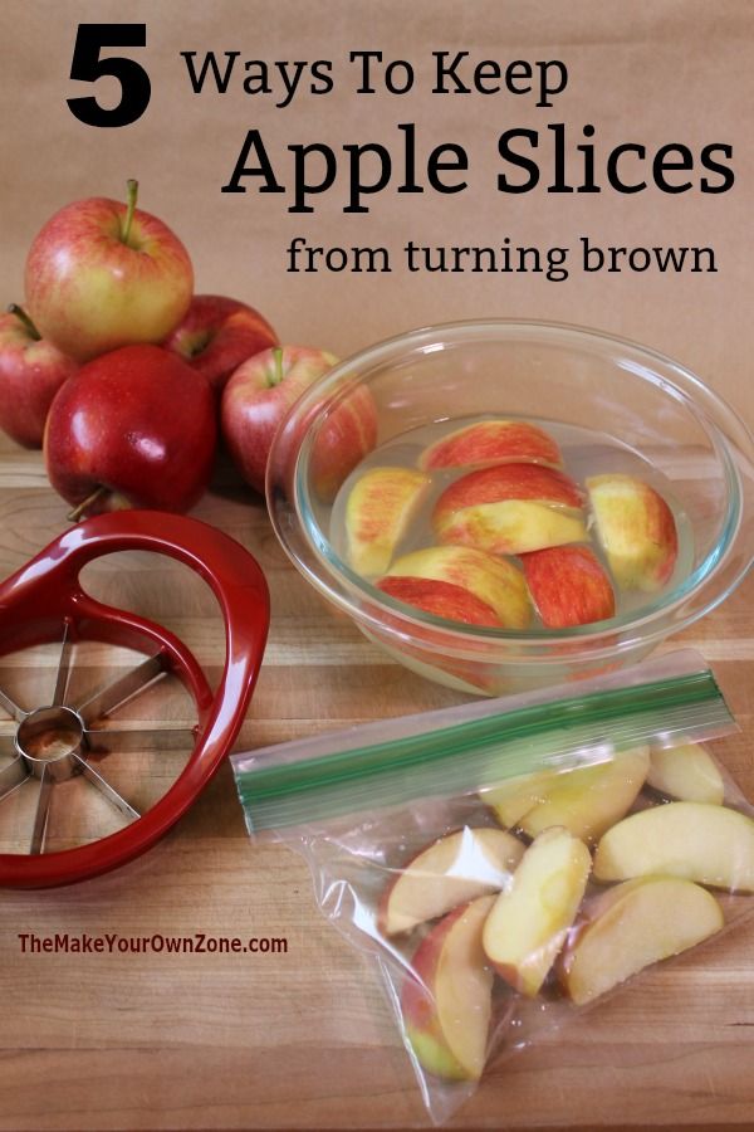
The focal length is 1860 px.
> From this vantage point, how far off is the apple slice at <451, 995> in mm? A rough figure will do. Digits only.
605
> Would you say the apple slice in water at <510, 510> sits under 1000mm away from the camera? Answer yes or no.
Yes
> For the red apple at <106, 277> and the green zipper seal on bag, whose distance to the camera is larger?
red apple
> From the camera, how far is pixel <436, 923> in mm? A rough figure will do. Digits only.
621
